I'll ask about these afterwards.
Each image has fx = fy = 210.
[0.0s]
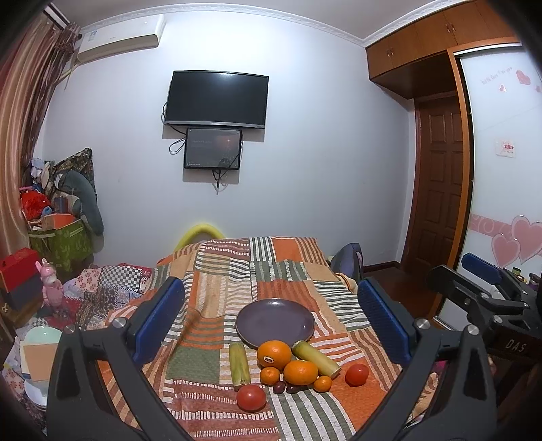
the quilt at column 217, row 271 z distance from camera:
0.68 m
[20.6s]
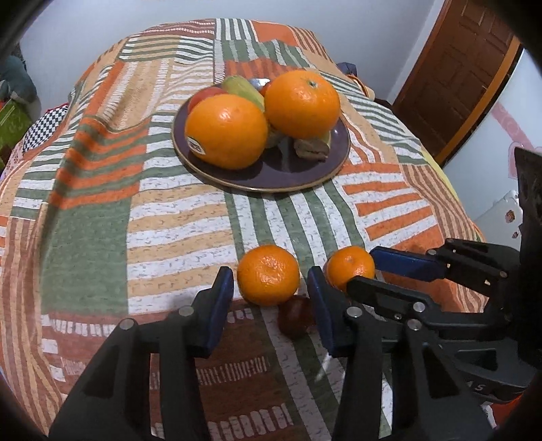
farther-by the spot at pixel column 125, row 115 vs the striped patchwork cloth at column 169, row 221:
0.06 m
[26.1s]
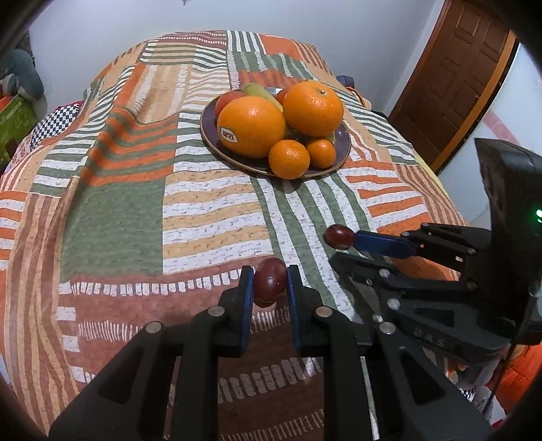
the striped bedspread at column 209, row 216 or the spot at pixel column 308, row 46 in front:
the striped bedspread at column 209, row 216
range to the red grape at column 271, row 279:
0.11 m
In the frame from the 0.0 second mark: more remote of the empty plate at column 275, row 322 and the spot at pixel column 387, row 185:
the spot at pixel column 387, row 185
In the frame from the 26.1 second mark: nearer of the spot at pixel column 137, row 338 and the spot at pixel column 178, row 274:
the spot at pixel column 137, row 338
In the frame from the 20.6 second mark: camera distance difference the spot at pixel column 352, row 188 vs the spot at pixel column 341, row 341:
0.13 m
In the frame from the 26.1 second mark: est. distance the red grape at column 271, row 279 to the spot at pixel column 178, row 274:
0.07 m
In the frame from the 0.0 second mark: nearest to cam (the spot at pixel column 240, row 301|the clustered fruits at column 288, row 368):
the clustered fruits at column 288, row 368
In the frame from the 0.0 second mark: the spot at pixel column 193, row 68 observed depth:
1.22 m
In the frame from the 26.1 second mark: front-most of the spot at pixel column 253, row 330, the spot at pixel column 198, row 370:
the spot at pixel column 198, row 370
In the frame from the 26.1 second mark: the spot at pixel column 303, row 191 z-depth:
0.20 m
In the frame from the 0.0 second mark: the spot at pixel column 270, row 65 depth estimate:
1.37 m
